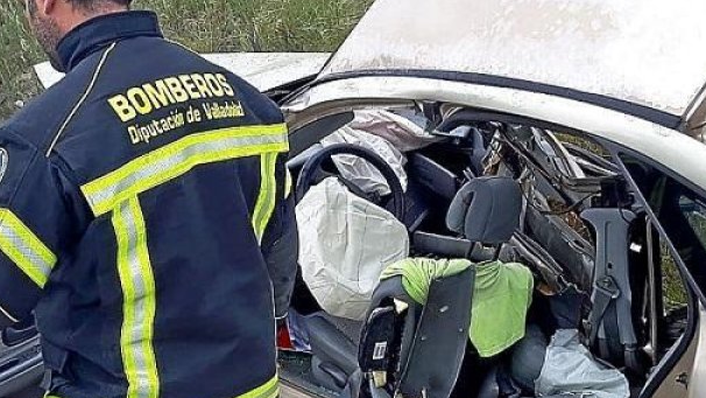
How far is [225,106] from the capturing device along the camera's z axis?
7.05 feet

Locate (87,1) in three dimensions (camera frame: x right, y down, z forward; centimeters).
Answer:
(-53, -40, 213)

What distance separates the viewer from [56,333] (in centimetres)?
215

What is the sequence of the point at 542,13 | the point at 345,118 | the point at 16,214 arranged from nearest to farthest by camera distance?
the point at 16,214, the point at 542,13, the point at 345,118

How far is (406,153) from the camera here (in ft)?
12.8

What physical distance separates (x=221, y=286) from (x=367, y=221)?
1360mm

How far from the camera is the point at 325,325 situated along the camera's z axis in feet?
11.2

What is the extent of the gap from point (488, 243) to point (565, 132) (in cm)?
65

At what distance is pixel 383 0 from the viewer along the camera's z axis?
3.12 metres

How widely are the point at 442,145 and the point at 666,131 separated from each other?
1861mm

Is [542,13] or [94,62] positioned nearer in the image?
[94,62]

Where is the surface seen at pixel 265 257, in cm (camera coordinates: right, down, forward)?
(-21, 14, 248)

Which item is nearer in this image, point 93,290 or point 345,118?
point 93,290

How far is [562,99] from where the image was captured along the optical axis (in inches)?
94.2

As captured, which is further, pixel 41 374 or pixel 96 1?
pixel 41 374

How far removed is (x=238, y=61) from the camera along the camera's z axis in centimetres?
450

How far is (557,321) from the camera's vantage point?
328 cm

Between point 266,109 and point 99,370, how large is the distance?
2.13ft

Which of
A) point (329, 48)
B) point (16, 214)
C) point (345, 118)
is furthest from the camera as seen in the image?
point (329, 48)

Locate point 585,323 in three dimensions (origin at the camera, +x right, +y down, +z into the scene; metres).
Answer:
(0.74, 0.40, 3.14)

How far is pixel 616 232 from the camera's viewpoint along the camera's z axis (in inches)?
113

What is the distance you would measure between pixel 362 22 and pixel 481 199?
0.66m

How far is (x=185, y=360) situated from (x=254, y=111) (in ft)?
1.80
